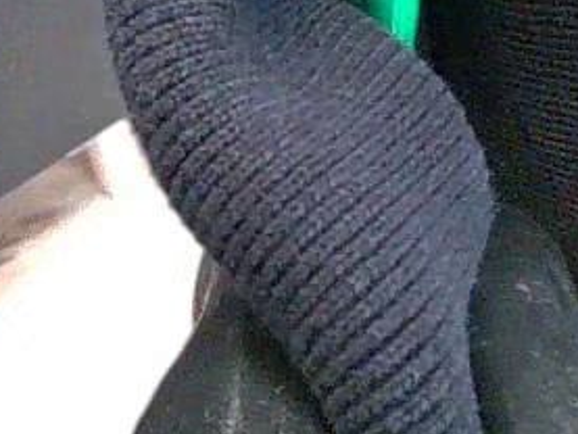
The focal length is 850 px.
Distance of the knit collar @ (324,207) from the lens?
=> roughly 5.6 centimetres
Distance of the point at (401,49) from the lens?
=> roughly 6.8 centimetres
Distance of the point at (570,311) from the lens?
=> roughly 6.7 centimetres
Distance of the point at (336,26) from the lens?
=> roughly 6.7 centimetres
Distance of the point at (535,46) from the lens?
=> roughly 8.6 centimetres
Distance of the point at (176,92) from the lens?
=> roughly 5.8 centimetres
